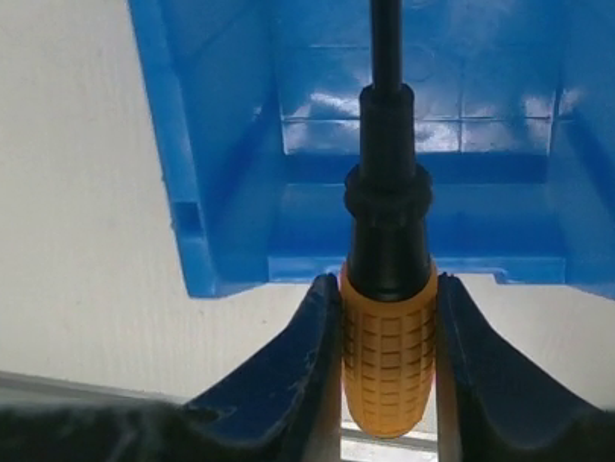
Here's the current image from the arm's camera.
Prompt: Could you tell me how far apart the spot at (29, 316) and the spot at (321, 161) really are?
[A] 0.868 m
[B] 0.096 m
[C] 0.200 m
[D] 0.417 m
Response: [C]

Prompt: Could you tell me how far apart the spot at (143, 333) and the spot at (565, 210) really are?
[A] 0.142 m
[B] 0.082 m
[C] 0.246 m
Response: [C]

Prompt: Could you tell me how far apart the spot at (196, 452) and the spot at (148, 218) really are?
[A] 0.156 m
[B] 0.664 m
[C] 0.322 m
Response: [C]

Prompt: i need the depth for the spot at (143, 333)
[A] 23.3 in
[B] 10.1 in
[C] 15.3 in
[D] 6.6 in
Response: [C]

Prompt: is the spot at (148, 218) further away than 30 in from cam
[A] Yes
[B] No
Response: [B]

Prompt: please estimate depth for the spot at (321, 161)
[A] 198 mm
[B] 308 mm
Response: [B]

